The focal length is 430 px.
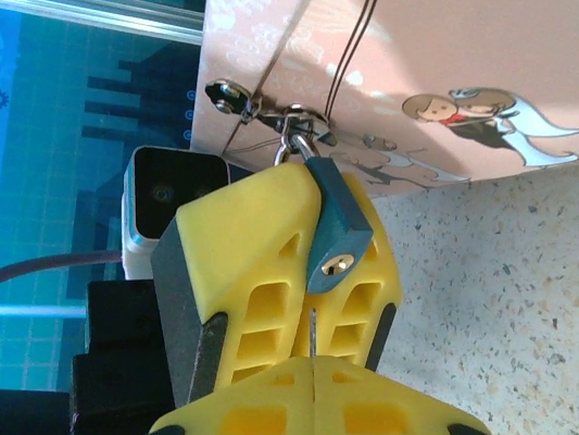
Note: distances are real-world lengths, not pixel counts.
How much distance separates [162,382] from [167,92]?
0.70 metres

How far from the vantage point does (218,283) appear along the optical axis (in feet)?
0.31

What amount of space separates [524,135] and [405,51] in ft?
0.14

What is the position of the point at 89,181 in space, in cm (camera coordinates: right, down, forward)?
(-32.6, -5.9, 70.6)

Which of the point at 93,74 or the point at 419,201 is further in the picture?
the point at 93,74

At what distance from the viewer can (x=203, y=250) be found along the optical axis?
3.97 inches

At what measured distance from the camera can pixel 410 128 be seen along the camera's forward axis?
0.10m

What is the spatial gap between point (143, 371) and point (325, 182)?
86 millimetres

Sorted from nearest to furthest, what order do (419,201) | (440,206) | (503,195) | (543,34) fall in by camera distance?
(543,34) → (503,195) → (440,206) → (419,201)

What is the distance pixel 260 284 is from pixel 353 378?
2.9cm

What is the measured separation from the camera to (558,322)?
141 millimetres

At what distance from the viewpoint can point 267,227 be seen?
9.6 cm

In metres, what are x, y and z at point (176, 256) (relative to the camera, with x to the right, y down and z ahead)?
(-0.029, 0.010, 0.111)

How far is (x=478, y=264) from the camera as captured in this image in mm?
184

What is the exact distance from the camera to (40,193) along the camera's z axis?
0.69 meters

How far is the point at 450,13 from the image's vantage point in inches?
2.41

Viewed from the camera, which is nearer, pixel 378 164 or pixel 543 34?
pixel 543 34

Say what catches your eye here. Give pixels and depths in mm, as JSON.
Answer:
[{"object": "key", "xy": [313, 331], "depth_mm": 107}, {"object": "small metal hasp", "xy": [285, 121], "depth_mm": 117}, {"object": "padlock", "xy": [334, 227], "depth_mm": 93}, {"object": "keyhole", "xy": [336, 265], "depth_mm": 99}]
